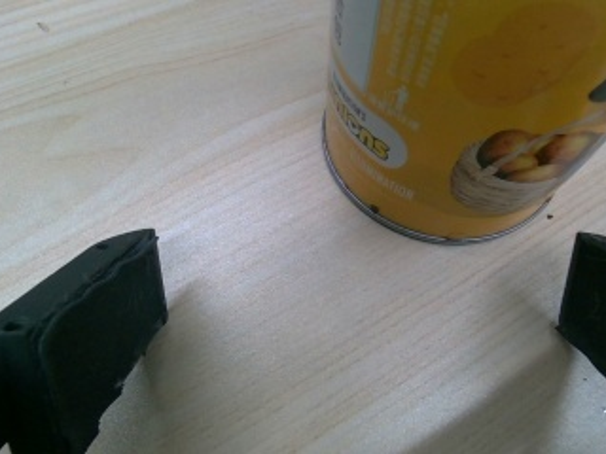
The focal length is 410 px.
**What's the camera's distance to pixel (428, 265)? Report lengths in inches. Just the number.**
4.2

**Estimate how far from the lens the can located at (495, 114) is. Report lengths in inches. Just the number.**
2.6

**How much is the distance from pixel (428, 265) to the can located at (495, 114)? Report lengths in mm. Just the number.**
50

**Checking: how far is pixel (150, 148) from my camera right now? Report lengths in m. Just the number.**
0.126

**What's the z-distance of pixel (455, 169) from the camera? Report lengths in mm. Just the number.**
81

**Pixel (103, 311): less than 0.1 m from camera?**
Yes

